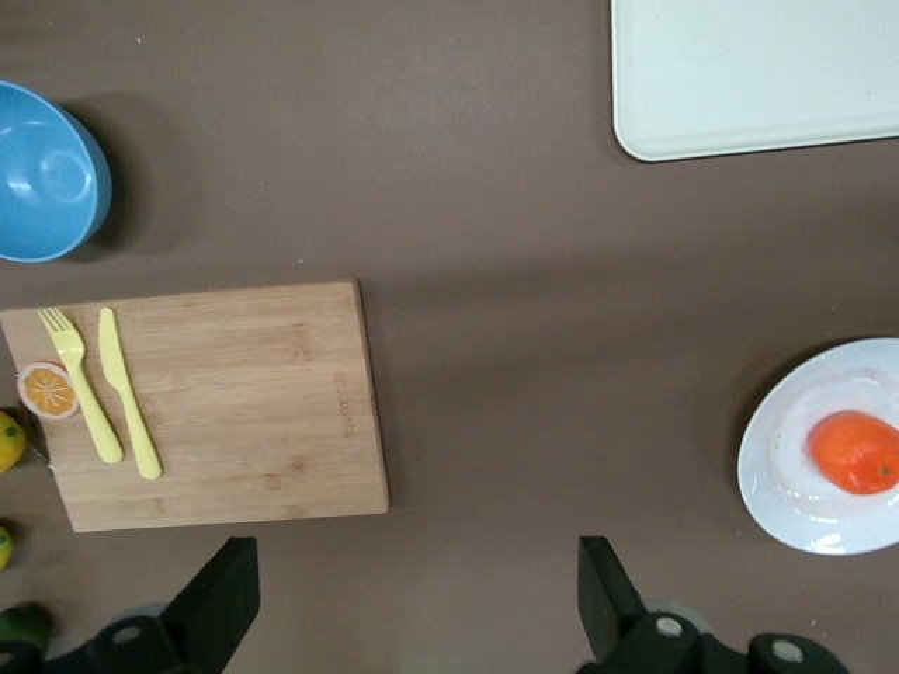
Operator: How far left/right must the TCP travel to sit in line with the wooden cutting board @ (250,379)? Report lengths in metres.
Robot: left by 0.18 metres
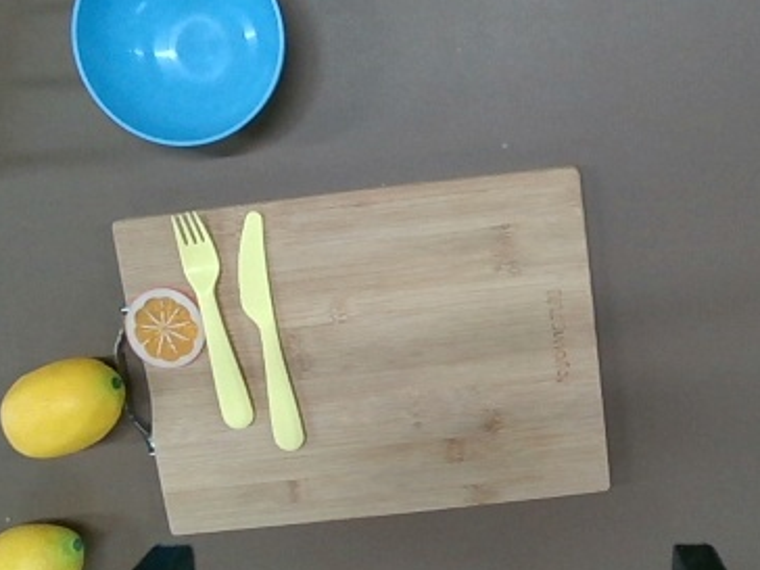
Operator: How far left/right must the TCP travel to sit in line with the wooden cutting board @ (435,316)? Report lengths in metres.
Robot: left by 0.03 metres
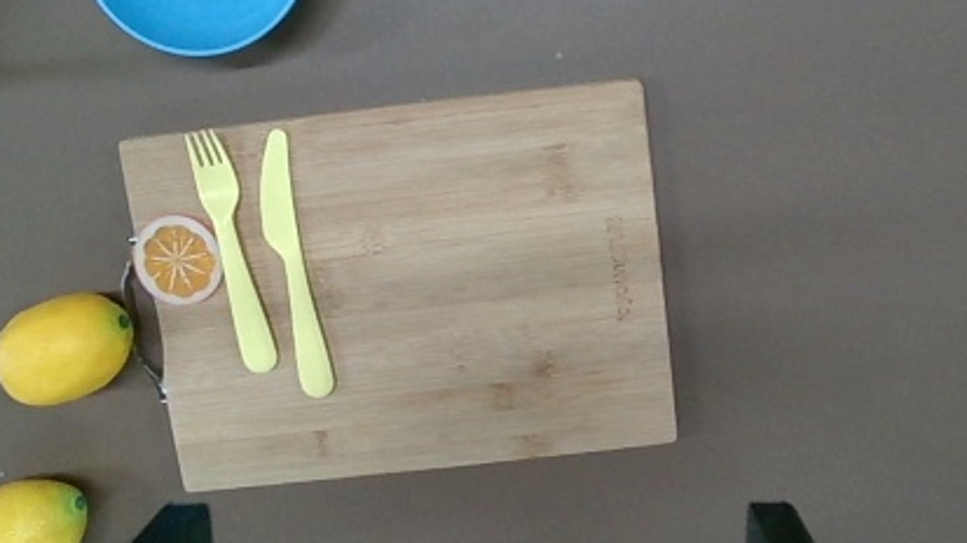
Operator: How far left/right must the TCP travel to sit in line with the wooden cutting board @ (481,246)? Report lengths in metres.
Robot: left by 0.03 metres
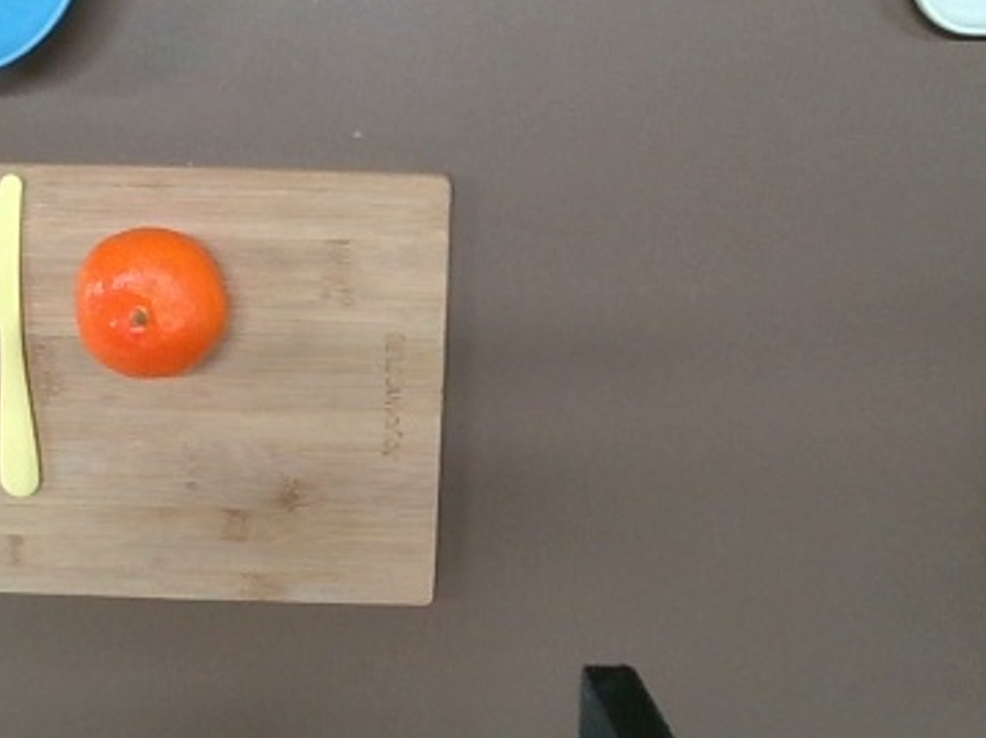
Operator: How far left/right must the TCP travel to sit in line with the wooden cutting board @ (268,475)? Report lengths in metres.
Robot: left by 0.03 metres
